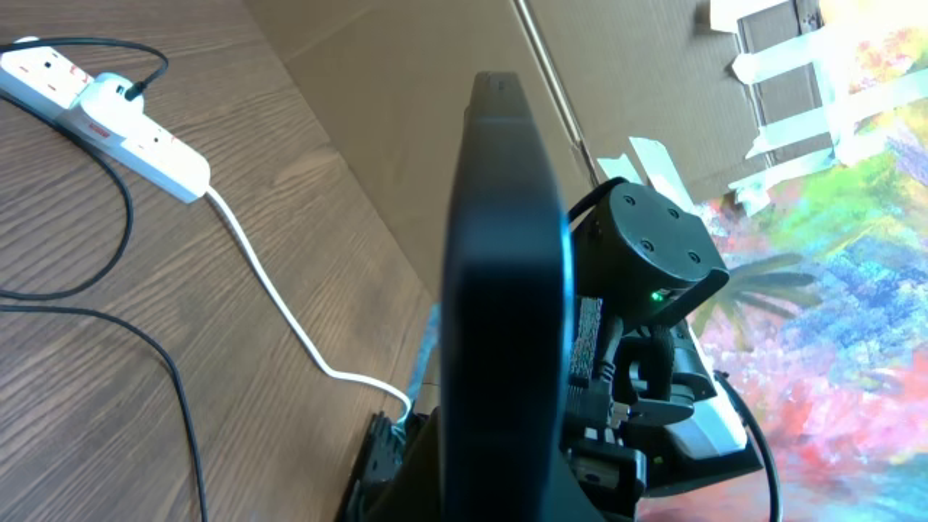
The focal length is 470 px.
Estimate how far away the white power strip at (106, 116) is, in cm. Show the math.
Actual size: about 7.3 cm
Opposite edges: (91, 143), (128, 81)
Apparent size = sqrt((128 - 91)^2 + (143 - 81)^2) = 72 px
Distance from the camera = focal length * actual size / apparent size = 470 * 7.3 / 72 = 47.7 cm
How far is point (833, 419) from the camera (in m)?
1.181
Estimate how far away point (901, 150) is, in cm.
86.2
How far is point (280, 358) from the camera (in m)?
0.609
